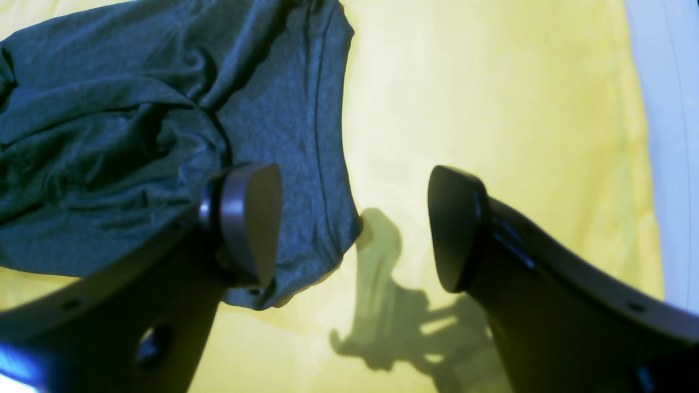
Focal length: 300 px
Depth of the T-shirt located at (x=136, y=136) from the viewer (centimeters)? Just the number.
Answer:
22.4
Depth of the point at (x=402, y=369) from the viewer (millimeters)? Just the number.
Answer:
191
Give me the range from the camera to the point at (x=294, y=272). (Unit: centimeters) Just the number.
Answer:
20.4
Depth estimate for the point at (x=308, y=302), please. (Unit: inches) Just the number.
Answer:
8.0
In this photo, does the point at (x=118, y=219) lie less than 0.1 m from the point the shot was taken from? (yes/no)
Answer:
no
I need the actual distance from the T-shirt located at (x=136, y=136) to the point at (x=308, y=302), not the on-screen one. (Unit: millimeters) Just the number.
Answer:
179
